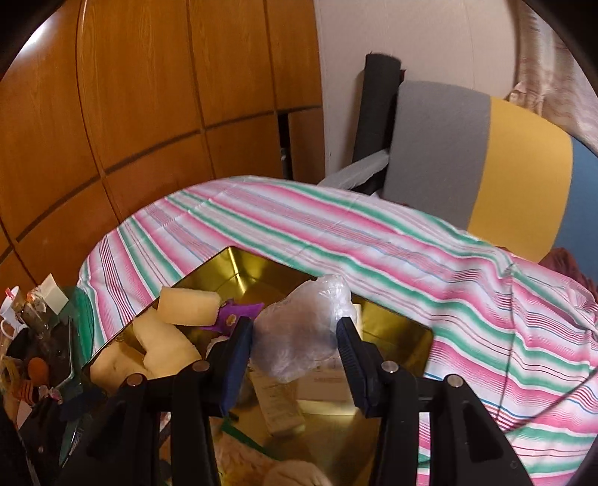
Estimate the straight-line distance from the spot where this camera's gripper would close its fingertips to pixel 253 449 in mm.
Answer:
121

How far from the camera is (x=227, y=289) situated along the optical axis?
1.032 ft

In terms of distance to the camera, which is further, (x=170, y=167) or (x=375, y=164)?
(x=375, y=164)

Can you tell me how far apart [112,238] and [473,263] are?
796mm

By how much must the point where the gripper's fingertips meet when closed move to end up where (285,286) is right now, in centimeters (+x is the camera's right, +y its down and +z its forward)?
(-1.1, -0.5, 15.6)

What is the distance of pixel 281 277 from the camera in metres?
0.28

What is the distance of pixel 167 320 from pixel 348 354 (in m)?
0.20

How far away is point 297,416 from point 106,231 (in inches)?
29.42

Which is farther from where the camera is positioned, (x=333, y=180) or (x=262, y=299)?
(x=333, y=180)

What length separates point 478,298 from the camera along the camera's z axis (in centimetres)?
22.6

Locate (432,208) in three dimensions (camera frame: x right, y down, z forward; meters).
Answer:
(0.528, -0.201, 0.737)

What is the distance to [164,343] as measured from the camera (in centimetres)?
19.0

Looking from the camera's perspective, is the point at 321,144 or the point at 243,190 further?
the point at 321,144

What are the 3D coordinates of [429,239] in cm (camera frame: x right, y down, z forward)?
(23.1, -3.7, 34.1)

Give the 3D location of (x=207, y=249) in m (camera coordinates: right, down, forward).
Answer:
(-0.153, -0.021, 0.387)

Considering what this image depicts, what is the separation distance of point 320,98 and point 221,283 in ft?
4.00

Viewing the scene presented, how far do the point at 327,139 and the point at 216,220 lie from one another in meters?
1.07

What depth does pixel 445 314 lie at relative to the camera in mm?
225

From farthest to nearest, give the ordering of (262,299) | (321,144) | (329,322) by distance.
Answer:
(321,144) → (262,299) → (329,322)

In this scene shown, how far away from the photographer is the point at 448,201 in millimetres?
681

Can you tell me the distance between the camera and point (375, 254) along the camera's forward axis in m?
0.33

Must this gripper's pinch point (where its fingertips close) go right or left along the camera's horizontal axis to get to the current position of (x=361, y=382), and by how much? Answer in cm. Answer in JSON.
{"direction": "right", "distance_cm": 2.3}

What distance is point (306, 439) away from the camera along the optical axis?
6.30 inches

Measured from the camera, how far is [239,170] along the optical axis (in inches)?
34.97

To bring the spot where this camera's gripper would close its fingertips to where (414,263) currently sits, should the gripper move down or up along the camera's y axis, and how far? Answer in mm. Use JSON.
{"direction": "up", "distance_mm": 34}

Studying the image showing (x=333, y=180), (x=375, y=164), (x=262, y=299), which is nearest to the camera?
(x=262, y=299)

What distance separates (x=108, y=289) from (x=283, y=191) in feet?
1.39
